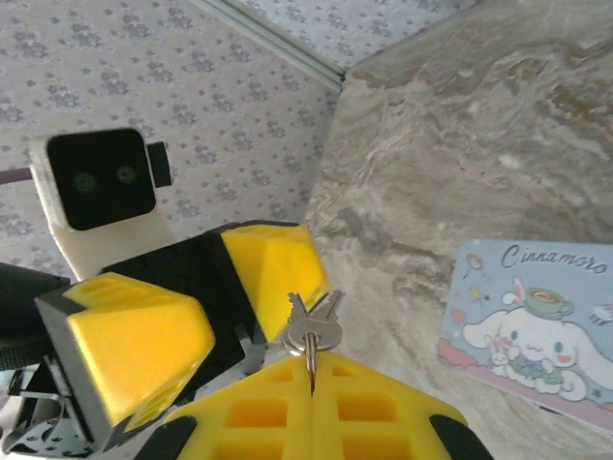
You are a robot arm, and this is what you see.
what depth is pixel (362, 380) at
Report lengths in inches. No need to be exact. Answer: 3
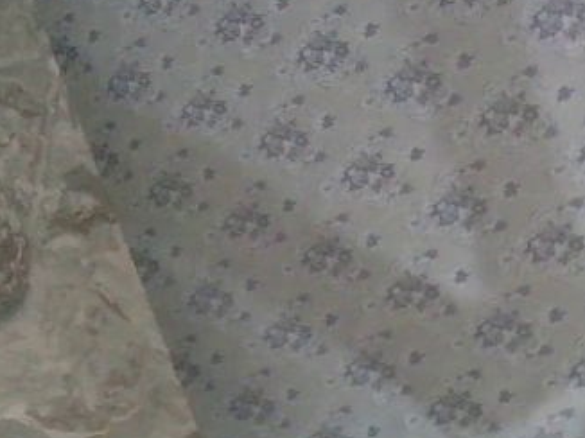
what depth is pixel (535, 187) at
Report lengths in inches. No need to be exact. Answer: 23
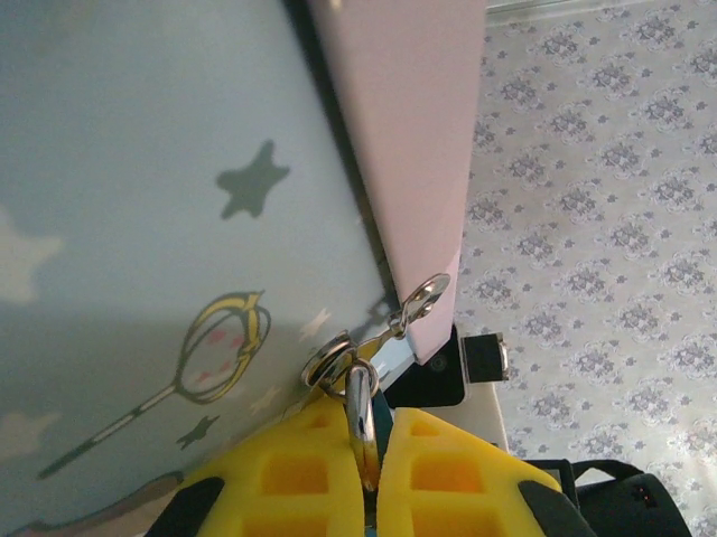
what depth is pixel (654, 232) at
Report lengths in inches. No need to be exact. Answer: 24
